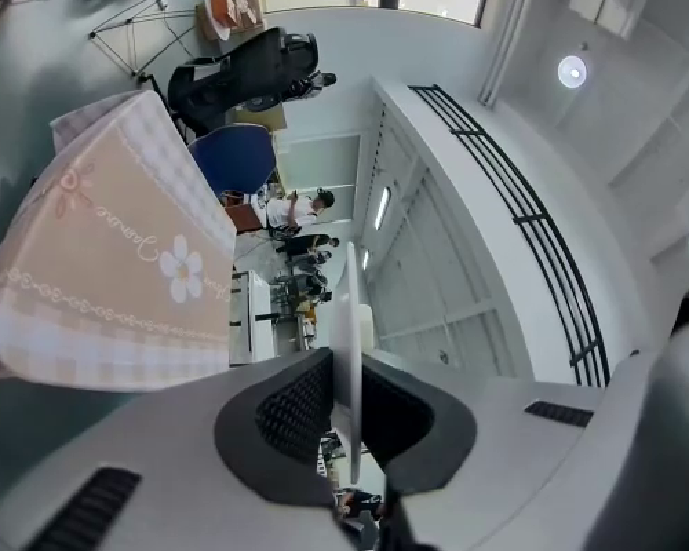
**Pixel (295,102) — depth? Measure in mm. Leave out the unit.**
2807

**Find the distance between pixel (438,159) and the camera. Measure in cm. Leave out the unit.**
184.2

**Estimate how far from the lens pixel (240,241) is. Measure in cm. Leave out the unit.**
306.8

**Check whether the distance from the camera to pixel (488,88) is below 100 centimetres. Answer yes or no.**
No.

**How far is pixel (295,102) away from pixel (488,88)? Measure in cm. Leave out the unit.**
371.6

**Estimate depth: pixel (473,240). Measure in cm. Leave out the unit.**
166.2

